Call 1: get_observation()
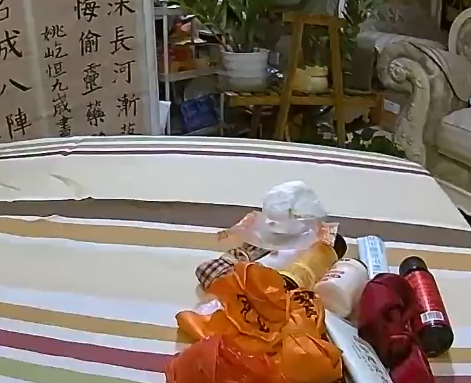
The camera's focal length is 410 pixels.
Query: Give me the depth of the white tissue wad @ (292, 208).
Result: Looks like 28.0 cm.
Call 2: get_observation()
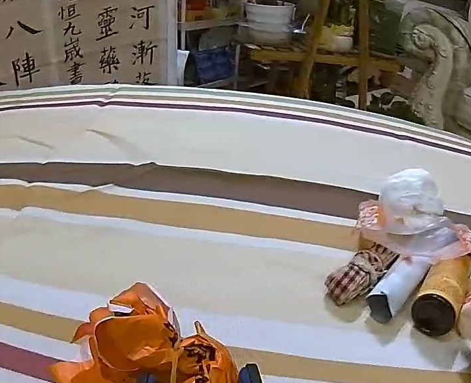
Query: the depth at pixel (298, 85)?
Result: Its depth is about 123.8 cm.
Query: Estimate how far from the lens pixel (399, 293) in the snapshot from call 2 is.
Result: I'd say 17.7 cm.
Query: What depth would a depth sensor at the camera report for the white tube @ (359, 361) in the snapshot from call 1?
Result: About 15.9 cm from the camera.
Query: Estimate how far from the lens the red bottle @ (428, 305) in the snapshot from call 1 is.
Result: That's 19.7 cm.
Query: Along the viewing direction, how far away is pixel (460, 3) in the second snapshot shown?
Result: 358.8 cm.
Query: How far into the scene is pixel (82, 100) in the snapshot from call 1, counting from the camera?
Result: That's 100.8 cm.
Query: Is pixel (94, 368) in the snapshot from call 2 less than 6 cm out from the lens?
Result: No
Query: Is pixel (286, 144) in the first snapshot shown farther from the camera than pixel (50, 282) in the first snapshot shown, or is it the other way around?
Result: Pixel (286, 144) in the first snapshot shown is the farther one.
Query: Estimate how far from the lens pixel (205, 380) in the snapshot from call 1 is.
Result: It's about 13.3 cm away.
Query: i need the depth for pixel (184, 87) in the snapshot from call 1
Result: Its depth is about 147.8 cm.
